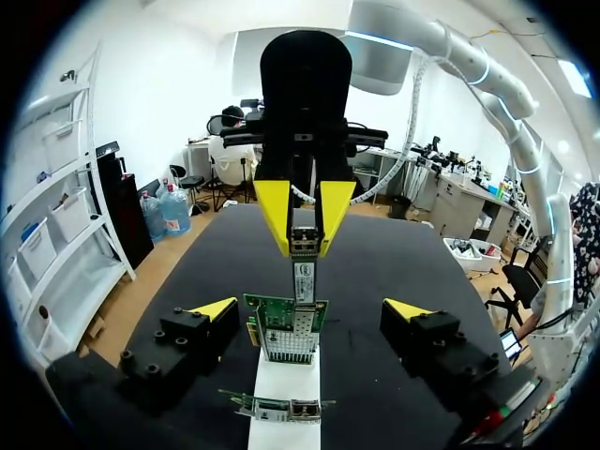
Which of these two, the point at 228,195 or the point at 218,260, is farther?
the point at 228,195

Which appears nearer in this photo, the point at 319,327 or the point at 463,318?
the point at 319,327

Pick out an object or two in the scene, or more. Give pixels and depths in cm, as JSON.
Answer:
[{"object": "slim silvery optical module", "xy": [302, 272], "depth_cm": 12.1}]

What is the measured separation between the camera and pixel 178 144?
1.987 meters

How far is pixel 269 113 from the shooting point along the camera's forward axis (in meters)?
0.142

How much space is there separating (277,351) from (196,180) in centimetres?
221.8

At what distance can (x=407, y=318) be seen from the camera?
0.256 ft

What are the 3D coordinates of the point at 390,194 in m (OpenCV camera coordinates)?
(1.218, -0.522, 2.754)

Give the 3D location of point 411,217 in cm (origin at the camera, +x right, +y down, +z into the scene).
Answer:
(133.4, -14.9, 234.1)

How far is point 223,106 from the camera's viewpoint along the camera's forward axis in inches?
96.02

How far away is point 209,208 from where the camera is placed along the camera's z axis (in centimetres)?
214.4

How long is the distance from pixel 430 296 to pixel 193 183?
2212 millimetres

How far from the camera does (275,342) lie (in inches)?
6.70

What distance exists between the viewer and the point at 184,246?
1505 mm

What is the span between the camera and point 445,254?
46.0cm

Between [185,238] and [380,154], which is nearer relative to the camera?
[185,238]

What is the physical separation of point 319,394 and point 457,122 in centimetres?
358.6

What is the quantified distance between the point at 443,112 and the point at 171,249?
390.9 cm
